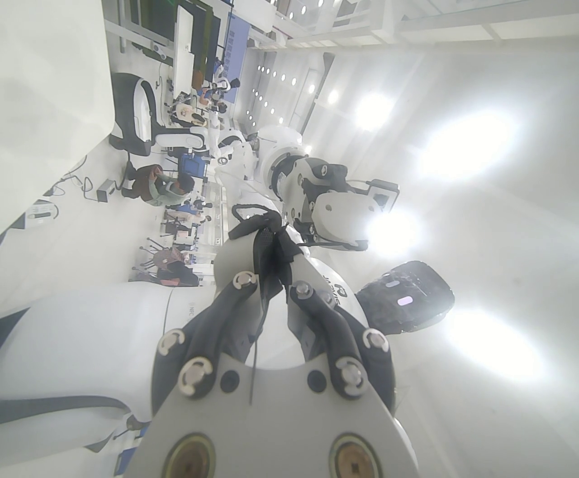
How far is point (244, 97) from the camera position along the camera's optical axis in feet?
25.039

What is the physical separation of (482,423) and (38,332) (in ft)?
21.080

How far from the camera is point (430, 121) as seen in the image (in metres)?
4.602

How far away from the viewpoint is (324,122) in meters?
6.569

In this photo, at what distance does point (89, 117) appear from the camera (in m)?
0.453

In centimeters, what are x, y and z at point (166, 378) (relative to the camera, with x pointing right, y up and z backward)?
(-3.7, -4.7, -6.7)

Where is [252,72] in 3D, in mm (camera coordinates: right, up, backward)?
(-944, 6049, -7395)

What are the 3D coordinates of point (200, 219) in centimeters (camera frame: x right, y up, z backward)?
(-250.5, 56.4, -644.5)

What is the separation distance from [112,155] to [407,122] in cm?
601.0

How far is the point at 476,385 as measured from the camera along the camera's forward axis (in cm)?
390.3

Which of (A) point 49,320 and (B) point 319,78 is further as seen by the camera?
(B) point 319,78

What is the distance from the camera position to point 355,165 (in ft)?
19.341

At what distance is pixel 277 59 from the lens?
748.6cm

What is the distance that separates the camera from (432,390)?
14.389 feet

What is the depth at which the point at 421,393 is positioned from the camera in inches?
177.75

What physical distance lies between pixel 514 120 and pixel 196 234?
761.0 centimetres

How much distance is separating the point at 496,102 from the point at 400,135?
1.656m

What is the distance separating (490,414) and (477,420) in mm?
281

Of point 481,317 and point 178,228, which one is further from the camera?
point 178,228

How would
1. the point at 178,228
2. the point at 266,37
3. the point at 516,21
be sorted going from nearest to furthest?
the point at 516,21 → the point at 178,228 → the point at 266,37

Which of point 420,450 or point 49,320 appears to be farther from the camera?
point 420,450

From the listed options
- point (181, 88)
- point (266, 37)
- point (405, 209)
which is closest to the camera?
point (181, 88)

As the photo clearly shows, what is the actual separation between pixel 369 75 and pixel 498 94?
302.1cm
